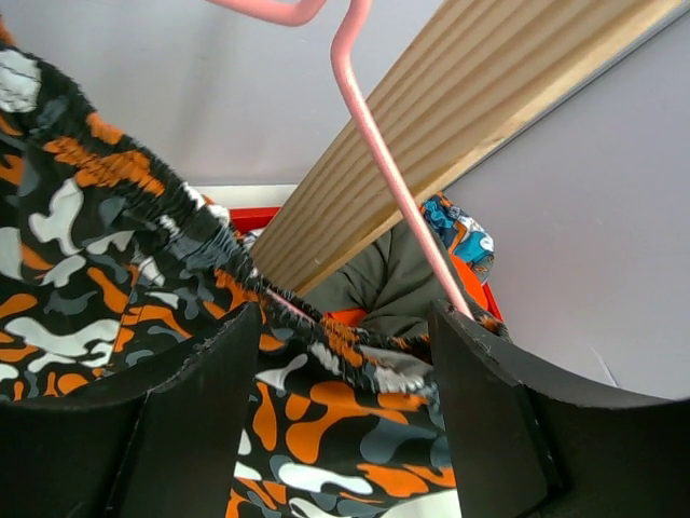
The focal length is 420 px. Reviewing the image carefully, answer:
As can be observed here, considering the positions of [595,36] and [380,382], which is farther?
[380,382]

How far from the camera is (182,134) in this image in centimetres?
48.5

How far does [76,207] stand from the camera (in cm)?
16.1

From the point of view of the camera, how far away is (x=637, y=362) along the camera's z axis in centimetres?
62.9

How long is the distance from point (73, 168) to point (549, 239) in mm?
724

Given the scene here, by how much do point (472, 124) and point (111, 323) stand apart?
22.4 centimetres

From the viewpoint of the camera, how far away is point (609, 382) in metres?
0.662

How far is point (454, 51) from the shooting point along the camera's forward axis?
146mm

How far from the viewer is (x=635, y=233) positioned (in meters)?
0.615

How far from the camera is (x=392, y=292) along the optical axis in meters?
0.489

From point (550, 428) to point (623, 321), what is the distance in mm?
699

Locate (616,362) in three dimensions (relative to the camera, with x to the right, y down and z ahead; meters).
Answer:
(0.417, 0.164, 0.652)

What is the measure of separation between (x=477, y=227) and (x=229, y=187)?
40.7 centimetres

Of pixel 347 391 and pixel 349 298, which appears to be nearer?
pixel 347 391

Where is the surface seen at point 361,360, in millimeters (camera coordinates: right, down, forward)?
(5, 44, 178)

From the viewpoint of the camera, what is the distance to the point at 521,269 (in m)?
0.771

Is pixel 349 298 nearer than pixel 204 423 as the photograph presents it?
No

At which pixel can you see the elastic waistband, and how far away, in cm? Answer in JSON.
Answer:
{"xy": [216, 254], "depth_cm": 16.1}

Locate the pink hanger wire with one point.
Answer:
(399, 194)
